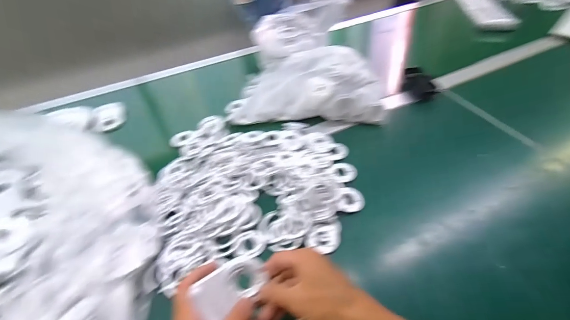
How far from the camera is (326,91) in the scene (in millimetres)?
580

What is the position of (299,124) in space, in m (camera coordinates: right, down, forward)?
(0.032, -0.077, 0.603)

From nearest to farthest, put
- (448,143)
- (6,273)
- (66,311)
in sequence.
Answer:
1. (66,311)
2. (6,273)
3. (448,143)

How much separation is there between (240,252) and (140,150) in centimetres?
162.6

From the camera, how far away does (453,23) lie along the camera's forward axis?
3.414ft

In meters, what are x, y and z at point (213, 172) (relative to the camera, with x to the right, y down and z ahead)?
(-0.131, 0.024, 0.525)

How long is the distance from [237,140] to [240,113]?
0.098m

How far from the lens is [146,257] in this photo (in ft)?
1.383

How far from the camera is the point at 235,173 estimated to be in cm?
52.5

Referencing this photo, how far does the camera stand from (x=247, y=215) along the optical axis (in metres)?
0.466

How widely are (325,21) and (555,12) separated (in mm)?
837

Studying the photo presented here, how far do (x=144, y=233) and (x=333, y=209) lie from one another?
0.945 feet

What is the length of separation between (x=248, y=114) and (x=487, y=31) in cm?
91.3

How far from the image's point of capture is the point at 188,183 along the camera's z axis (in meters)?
0.526

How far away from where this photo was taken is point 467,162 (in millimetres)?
548

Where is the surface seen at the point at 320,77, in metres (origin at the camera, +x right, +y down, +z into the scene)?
(0.073, -0.170, 0.578)

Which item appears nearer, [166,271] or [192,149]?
[166,271]

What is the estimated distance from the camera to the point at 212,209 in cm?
47.3

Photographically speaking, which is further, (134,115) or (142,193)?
(134,115)

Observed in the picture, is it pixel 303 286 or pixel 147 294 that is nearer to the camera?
pixel 303 286

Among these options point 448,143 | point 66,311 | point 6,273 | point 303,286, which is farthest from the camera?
point 448,143

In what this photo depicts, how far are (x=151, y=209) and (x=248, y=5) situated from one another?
115.3 cm

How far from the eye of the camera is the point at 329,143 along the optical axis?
0.564 meters
